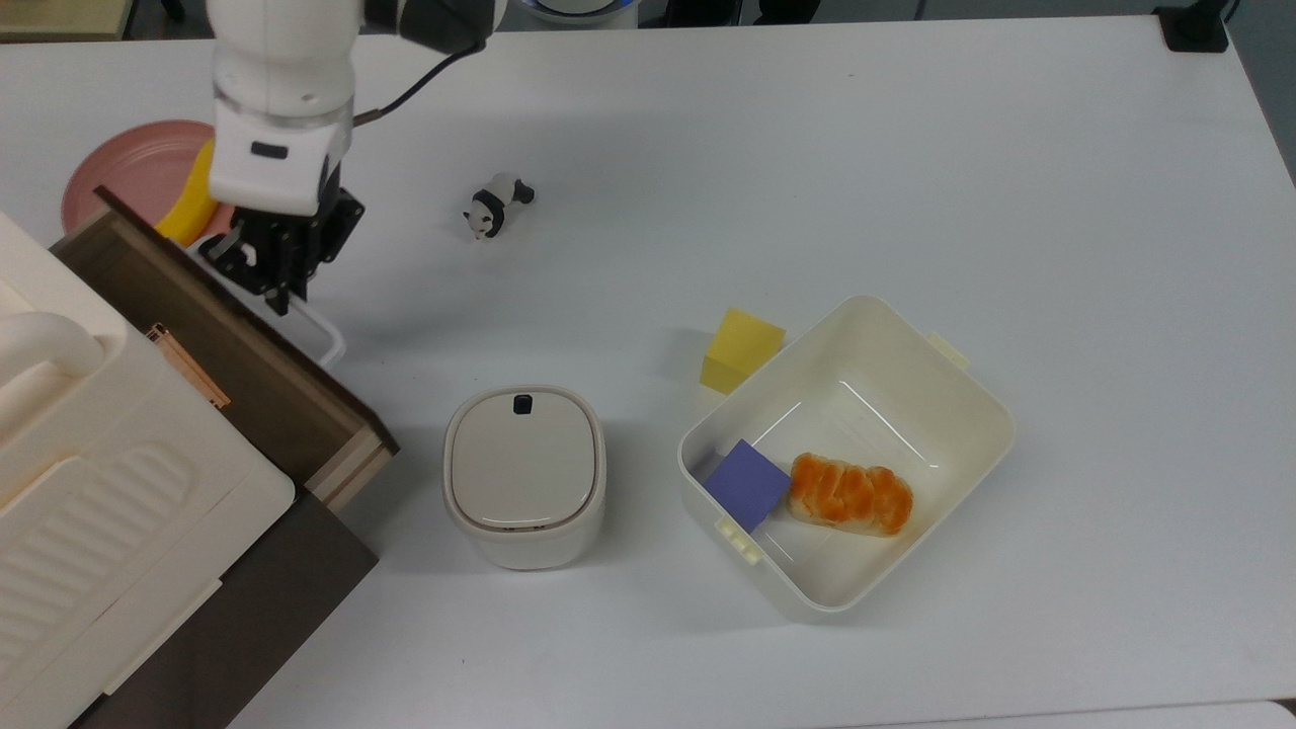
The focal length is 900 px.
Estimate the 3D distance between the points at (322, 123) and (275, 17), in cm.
8.2
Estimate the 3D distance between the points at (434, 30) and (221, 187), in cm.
17.4
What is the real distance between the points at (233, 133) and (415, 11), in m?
0.14
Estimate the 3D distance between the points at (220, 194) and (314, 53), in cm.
10.5
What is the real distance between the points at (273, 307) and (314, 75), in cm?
25.4
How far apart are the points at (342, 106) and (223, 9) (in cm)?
9.2
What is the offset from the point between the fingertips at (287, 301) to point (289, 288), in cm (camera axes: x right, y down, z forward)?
0.2, -1.1, -0.1
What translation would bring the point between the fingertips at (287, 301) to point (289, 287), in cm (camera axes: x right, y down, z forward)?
0.2, -1.2, -0.1
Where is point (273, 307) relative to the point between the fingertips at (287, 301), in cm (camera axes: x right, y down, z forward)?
-0.3, 0.6, -1.9
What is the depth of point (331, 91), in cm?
57.0
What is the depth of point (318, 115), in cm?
57.4
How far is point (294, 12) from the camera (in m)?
0.51
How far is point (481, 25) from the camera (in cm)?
61.3
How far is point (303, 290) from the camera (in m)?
0.75
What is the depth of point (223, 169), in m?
0.55
